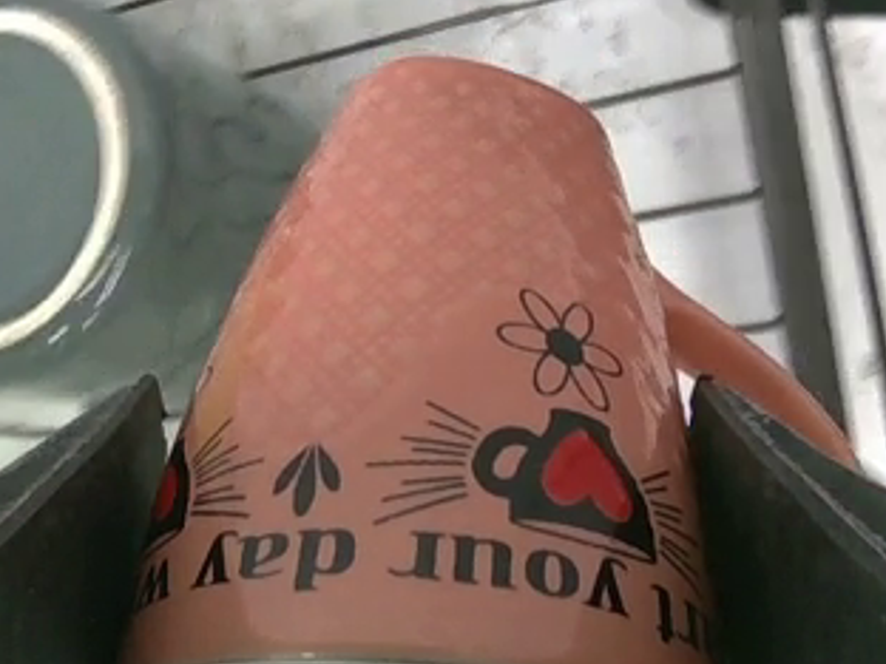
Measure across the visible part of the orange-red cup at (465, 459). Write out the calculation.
Actual size ≈ 6.1 cm
Edges: (212, 356), (703, 557)
Size in pixels = √((703 - 212)² + (557 - 356)²) = 531 px
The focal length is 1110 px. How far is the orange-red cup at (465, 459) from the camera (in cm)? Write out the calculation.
Depth = focal length × actual size / size in pixels = 1110 × 6.1 / 531 = 12.8 cm
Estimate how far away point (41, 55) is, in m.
0.222
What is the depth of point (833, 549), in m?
0.095
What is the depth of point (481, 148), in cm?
14.0
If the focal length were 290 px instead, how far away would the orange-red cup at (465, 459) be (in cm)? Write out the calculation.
Depth = focal length × actual size / size in pixels = 290 × 6.1 / 531 = 3.3 cm
